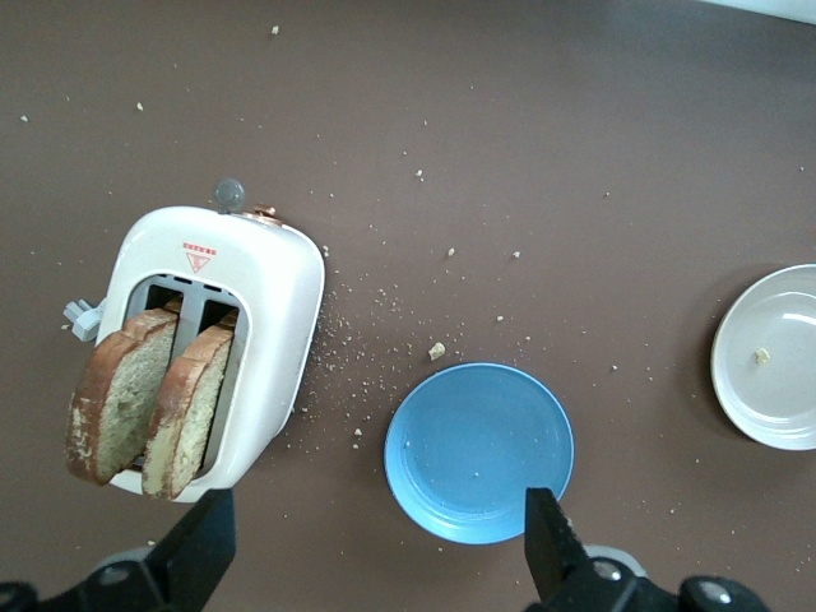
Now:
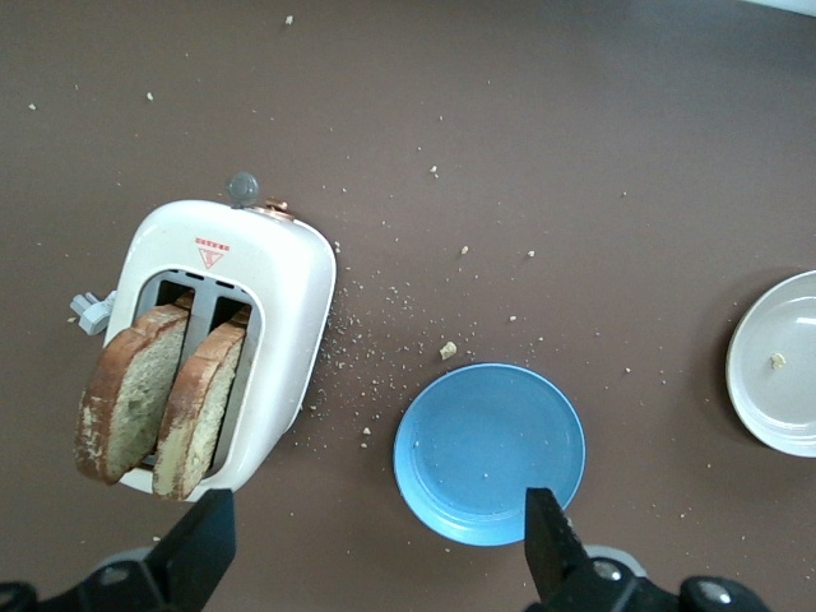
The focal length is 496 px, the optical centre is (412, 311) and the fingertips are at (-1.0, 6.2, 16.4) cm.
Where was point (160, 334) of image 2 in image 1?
[148, 337]
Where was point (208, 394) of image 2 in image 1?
[195, 394]
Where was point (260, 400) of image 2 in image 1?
[249, 402]
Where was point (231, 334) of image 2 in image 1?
[219, 336]
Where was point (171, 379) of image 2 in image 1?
[160, 381]
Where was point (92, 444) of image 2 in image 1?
[82, 444]
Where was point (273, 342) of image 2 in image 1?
[260, 344]
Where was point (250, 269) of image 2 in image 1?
[237, 273]
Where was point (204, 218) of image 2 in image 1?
[191, 224]
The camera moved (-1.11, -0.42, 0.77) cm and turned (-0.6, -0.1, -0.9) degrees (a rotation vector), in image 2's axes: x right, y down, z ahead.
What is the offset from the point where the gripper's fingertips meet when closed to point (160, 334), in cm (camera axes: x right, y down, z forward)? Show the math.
In image 1: (148, 337)
Lens distortion: small
Without the rotation = (148, 337) rotated by (0.6, 0.1, 0.9) degrees = (149, 328)
Shift in x = 149 - 160 = -11 px
Pixels from centre = 149 - 412 = -263 px
Depth = (focal length * move right - pixels from centre * move ahead) / shift = (496 * (-1.11) - (-263) * 0.77) / (-11) = (-550.56 - (-202.51)) / (-11) = -348.05 / (-11) = 31.6 cm
Right of the camera = (x - centre x) * depth / focal length = (160 - 412) * 31.6 / 496 = -16.1 cm
Down from the camera = (y - centre y) * depth / focal length = (334 - 311) * 31.6 / 496 = 1.5 cm
From the fingertips = (right, down, depth) - fingertips = (-16.1, 1.5, 31.6) - (-1.0, 6.2, 16.4) = (-15.1, -4.7, 15.2) cm
Between the fingers? no
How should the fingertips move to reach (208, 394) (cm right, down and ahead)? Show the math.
In image 1: (195, 394)
Lens distortion: small
Without the rotation = (195, 394) rotated by (0.6, 0.1, 0.9) degrees = (195, 385)
Shift in x = 195 - 208 = -13 px
Pixels from centre = 195 - 412 = -217 px
Depth = (focal length * move right - pixels from centre * move ahead) / shift = (496 * (-1.11) - (-217) * 0.77) / (-13) = (-550.56 - (-167.09)) / (-13) = -383.47 / (-13) = 29.5 cm
Right of the camera = (x - centre x) * depth / focal length = (208 - 412) * 29.5 / 496 = -12.1 cm
Down from the camera = (y - centre y) * depth / focal length = (394 - 311) * 29.5 / 496 = 4.9 cm
From the fingertips = (right, down, depth) - fingertips = (-12.1, 4.9, 29.5) - (-1.0, 6.2, 16.4) = (-11.1, -1.3, 13.1) cm
Between the fingers? no
